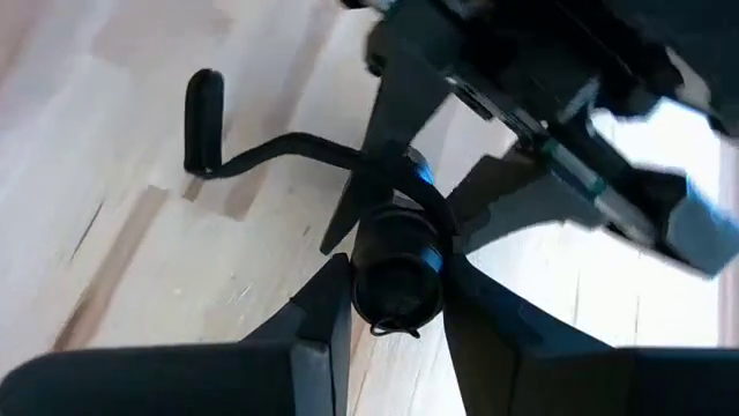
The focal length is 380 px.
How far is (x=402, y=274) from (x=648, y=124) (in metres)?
0.34

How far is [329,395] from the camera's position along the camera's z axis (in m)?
0.06

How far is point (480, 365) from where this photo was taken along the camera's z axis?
7.3 cm

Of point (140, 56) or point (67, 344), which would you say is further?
point (140, 56)

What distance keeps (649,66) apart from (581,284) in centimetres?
19.8

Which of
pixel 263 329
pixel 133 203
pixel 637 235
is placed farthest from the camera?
pixel 133 203

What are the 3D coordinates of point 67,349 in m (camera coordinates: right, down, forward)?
(-0.108, 0.050, 0.133)

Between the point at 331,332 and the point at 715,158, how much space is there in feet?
1.52

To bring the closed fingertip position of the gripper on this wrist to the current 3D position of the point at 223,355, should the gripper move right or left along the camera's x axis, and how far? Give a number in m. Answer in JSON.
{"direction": "left", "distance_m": 0.025}

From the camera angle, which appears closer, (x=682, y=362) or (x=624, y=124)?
(x=682, y=362)

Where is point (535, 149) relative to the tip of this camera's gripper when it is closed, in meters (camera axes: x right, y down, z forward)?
(0.041, -0.037, 0.008)

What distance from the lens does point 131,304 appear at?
0.471 feet

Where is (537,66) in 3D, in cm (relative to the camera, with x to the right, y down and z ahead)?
(4.5, -3.9, 10.2)

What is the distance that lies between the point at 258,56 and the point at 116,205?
93 mm

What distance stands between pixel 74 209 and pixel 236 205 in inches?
2.30

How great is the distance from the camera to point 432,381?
0.19 metres

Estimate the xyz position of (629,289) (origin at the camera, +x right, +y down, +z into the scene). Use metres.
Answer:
(0.189, 0.059, 0.273)

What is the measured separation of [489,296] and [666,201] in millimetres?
72

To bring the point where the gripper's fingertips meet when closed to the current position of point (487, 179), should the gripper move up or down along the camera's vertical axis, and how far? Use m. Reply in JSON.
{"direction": "up", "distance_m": 0.028}

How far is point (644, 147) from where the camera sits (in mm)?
316

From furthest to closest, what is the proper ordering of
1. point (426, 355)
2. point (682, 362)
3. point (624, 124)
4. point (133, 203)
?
point (624, 124) → point (426, 355) → point (133, 203) → point (682, 362)

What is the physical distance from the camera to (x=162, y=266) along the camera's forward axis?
0.493 ft

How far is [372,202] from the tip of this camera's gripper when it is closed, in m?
0.03

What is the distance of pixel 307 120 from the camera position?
0.19 m

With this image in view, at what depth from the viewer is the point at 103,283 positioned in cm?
14.1

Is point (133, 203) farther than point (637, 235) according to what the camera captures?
Yes

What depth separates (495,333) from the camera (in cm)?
6.6
